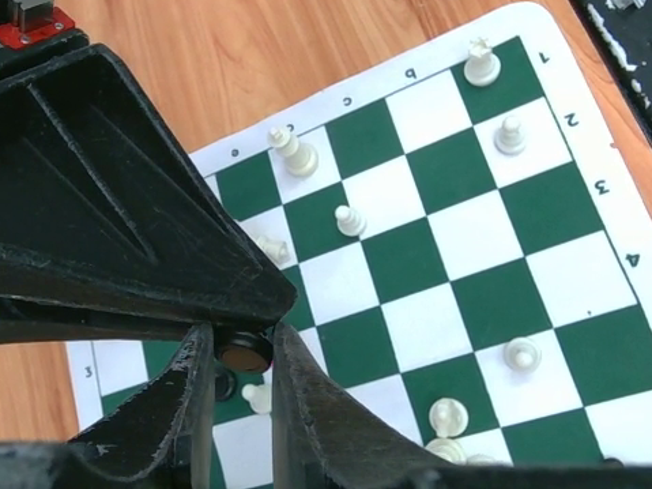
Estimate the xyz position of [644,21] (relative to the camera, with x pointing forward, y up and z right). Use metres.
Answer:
(0.311, 0.108, 0.153)

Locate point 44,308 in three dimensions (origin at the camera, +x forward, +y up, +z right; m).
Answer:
(0.130, -0.015, -0.066)

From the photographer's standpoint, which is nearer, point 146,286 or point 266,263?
point 146,286

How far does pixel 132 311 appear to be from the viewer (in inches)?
5.07

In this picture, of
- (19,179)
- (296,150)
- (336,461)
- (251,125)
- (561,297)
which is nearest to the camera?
(336,461)

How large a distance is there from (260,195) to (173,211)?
0.211 metres

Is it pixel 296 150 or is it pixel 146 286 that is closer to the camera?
pixel 146 286

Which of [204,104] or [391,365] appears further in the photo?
[204,104]

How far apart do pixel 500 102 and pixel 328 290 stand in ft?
0.433

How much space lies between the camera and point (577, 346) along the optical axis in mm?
283

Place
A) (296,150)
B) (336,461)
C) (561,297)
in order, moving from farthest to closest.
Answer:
1. (296,150)
2. (561,297)
3. (336,461)

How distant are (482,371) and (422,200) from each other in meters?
0.092

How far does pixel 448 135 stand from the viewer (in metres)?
0.324

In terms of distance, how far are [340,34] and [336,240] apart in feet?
0.415

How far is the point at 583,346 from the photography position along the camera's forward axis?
28.2cm

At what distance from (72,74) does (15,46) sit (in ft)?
0.044

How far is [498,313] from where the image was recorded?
0.972 ft

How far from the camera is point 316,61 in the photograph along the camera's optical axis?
36.1cm

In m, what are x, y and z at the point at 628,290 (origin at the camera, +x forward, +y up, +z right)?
(0.282, -0.021, 0.135)

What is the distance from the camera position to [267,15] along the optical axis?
0.380 m

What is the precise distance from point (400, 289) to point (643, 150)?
0.423 ft

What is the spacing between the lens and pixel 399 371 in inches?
11.93

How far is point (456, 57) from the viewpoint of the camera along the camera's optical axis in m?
0.333
